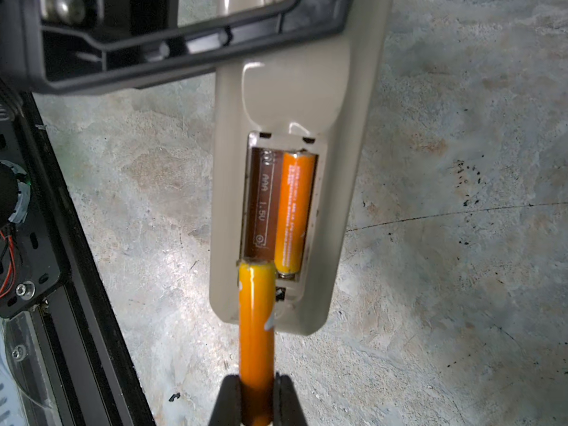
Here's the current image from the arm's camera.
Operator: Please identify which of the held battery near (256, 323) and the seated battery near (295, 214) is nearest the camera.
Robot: The held battery.
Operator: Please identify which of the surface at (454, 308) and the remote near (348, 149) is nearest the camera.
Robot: The remote near (348, 149).
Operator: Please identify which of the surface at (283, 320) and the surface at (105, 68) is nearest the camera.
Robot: The surface at (105, 68).
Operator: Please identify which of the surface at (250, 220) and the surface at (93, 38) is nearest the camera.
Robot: The surface at (93, 38).
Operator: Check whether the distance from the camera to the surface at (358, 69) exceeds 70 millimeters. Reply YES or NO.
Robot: YES.
